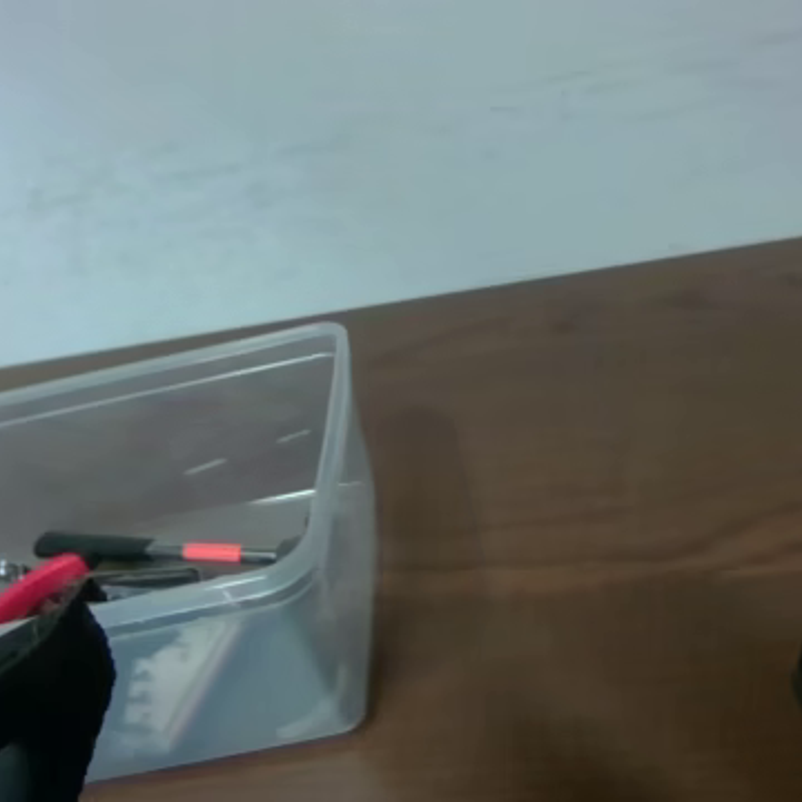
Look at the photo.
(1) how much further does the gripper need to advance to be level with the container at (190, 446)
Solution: The container at (190, 446) lies ahead of the gripper tips, along the gripper axis, by 27cm.
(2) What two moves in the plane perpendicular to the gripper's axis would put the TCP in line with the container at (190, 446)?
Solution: In the gripper's frame, pointing the fingers straight at the container at (190, 446) calls for a shift of 14cm to the left and 12cm down.
